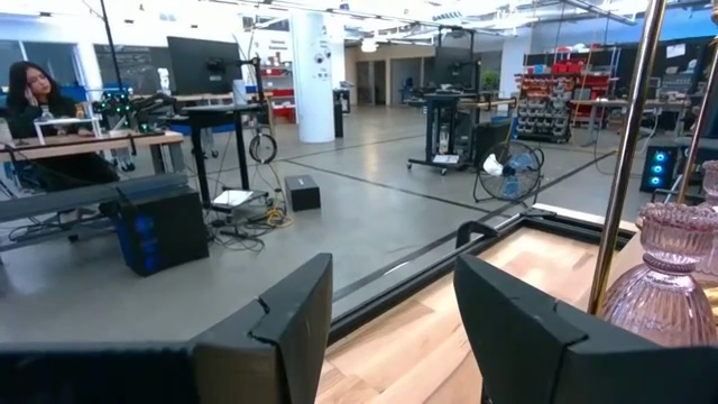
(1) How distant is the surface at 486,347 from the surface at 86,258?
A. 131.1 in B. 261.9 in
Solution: A.
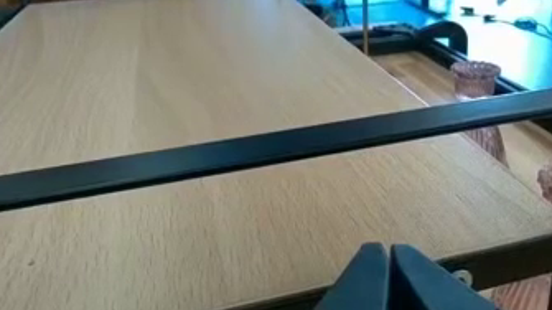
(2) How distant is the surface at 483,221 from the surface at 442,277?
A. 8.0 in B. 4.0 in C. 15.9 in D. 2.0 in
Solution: D.
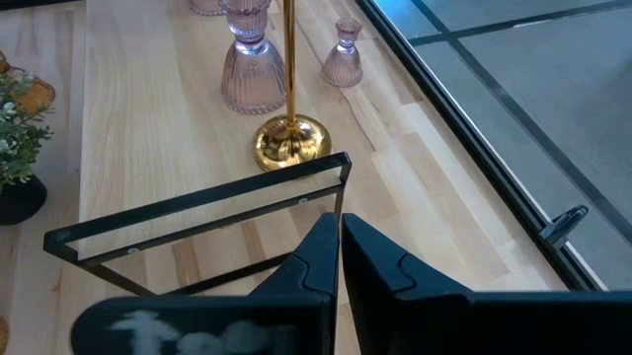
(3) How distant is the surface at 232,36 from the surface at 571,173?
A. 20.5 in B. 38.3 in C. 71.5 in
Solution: C.
